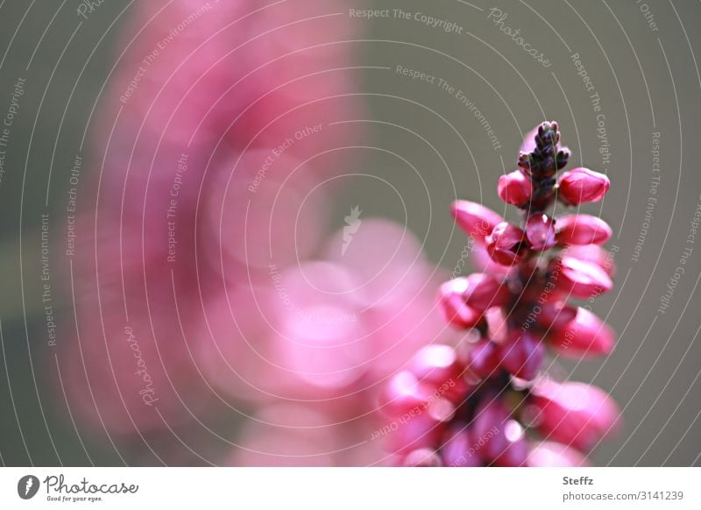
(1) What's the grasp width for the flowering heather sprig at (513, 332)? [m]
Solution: 0.013 m.
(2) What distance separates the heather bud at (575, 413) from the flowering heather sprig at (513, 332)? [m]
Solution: 0.008 m.
